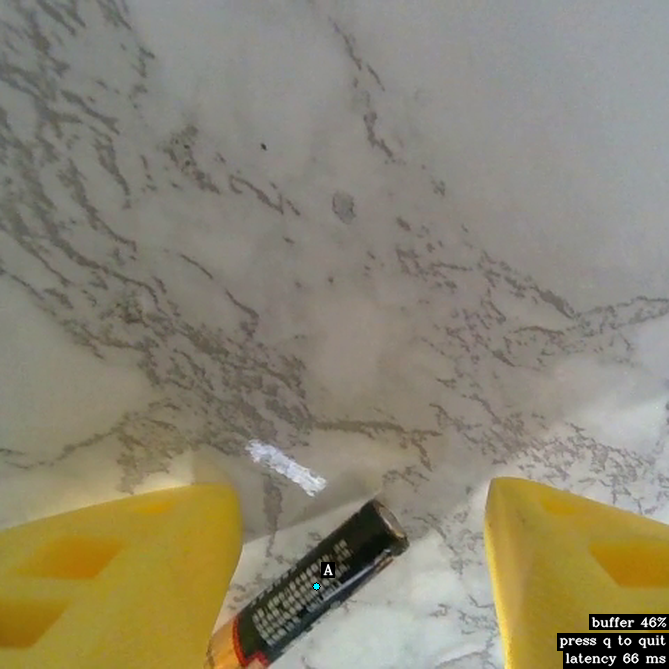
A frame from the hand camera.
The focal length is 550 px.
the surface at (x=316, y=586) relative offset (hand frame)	Left: 1 cm; down: 1 cm; back: 1 cm
